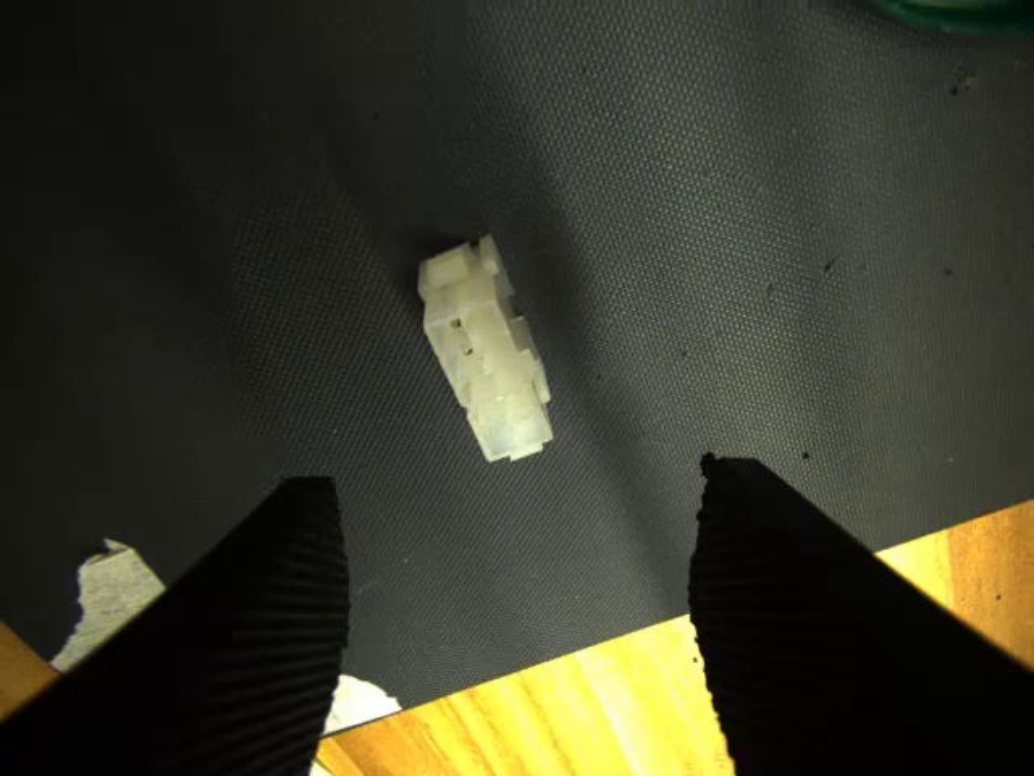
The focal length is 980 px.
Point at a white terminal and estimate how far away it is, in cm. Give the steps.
Pixel: (485, 351)
Edges: (445, 250), (527, 456)
Span in pixels = √((527 − 445)² + (456 − 250)²) = 222 px
Physical span ≈ 3.7 cm
Distance from the camera = focal length × physical span / span in pixels = 980 × 3.7 / 222 = 16.3 cm
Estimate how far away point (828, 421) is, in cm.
18.5
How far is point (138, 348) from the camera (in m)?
0.160
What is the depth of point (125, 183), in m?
0.146
